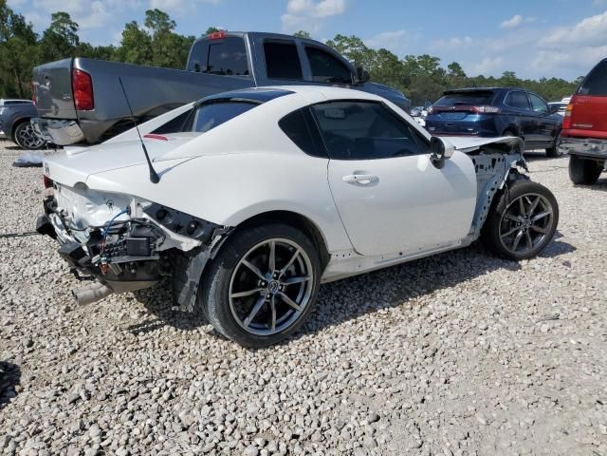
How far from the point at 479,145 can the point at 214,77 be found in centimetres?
408

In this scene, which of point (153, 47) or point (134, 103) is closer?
point (134, 103)

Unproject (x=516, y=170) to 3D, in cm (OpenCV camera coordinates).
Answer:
(206, -56, 447)

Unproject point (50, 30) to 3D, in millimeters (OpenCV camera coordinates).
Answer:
(-17735, -13808, 32375)

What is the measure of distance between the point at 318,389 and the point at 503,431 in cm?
97

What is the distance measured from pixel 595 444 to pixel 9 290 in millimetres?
4052

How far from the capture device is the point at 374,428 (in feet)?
7.60

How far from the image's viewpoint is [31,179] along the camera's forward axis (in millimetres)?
8266

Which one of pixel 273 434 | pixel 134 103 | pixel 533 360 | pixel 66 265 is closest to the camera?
pixel 273 434

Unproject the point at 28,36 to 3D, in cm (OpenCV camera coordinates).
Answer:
(-1728, -1203, 2905)

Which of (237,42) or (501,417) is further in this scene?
(237,42)

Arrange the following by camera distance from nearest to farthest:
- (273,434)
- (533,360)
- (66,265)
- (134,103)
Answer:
(273,434) < (533,360) < (66,265) < (134,103)

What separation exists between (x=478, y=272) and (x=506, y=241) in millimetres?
514

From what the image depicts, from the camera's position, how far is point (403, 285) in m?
3.93

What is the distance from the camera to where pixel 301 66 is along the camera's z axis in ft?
22.8

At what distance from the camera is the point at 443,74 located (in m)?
69.8

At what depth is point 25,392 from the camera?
2.50 metres

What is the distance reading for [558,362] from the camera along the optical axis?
288 centimetres

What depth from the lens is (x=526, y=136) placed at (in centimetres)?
1078

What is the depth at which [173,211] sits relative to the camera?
2.55 metres

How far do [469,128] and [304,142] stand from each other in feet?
26.2

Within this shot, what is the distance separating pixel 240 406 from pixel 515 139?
3565 mm

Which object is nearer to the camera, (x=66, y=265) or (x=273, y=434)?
(x=273, y=434)
